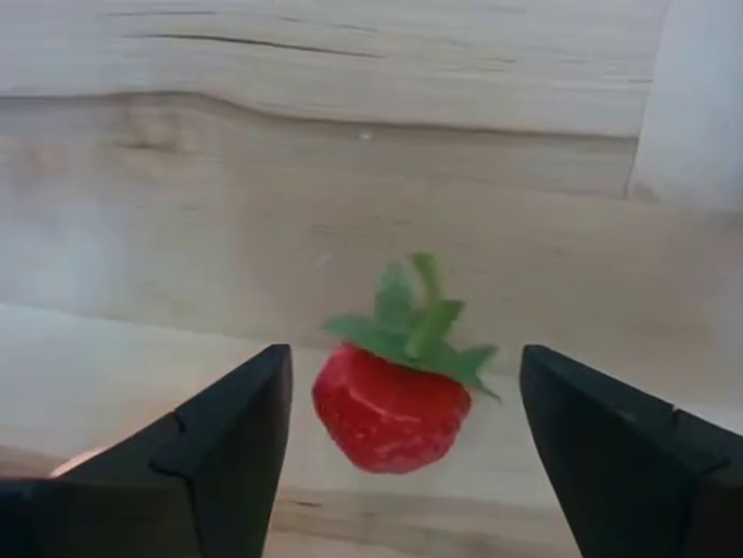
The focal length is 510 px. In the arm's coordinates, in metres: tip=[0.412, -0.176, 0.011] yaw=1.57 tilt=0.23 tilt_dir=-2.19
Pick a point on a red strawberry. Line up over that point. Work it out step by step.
Red strawberry: pixel (390, 411)
Going straight down, the gripper lands at: (426, 346)
Gap right in the picture ≈ -0.006 m
Gap up in the picture ≈ -0.010 m
Picture right, in the arm's axes = (cos(yaw), sin(yaw)) = (cos(1.57), sin(1.57)) = (0.001, 1.000)
Picture up, in the arm's axes = (-sin(yaw), cos(yaw)) = (-1.000, 0.001)
Move = gap right × picture right + gap up × picture up = -0.006 × (0.001, 1.000) + (-0.010) × (-1.000, 0.001) = (0.010, -0.006) m
Goal = tip + move = (0.412, -0.176) + (0.010, -0.006) = (0.422, -0.182) m
Length of the move = √(0.010² + (-0.006)²) = 0.012 m
Lined up before moving (within 0.02 m)? 0.012 < 0.02, so yes
